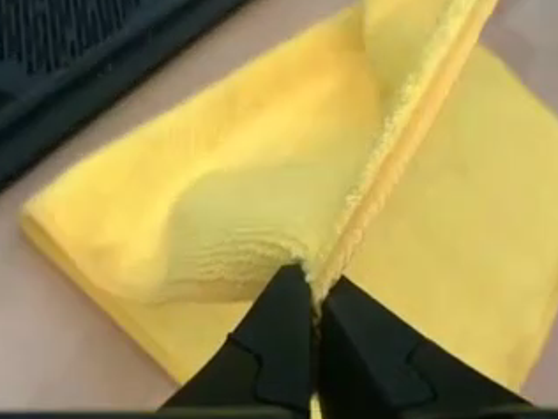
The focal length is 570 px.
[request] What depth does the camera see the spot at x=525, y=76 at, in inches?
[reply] About 15.4in from the camera.
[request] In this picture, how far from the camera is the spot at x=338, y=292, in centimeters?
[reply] Approximately 9.3cm.
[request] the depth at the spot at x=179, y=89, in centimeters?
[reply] Maybe 27.8cm.
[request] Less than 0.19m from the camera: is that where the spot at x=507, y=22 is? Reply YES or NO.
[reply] NO
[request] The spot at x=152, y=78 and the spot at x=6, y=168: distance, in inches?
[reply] It comes to 3.4in.
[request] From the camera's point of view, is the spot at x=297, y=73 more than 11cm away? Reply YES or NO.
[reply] YES
